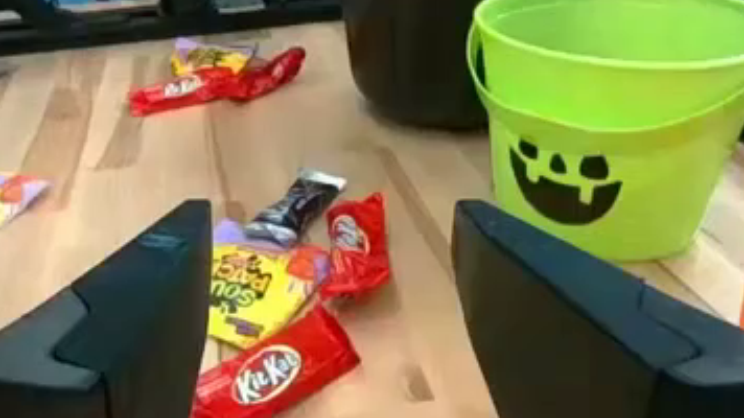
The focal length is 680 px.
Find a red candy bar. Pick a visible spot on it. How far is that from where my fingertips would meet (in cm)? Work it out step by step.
Where the fingertips would meet: at (351, 238), depth: about 10.9 cm
Red candy bar: at (281, 373), depth: about 28.5 cm
Ahead = object depth - fingertip depth = 28.5 - 10.9 = 17.6 cm
Right of the fingertips: about -1.3 cm
Down from the fingertips: about 8.7 cm
Distance = sqrt(ahead^2 + right^2 + down^2) = sqrt(17.6^2 + (-1.3)^2 + 8.7^2) = 19.7 cm
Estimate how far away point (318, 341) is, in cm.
30.1
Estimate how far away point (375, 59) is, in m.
0.496
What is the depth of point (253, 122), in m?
0.531
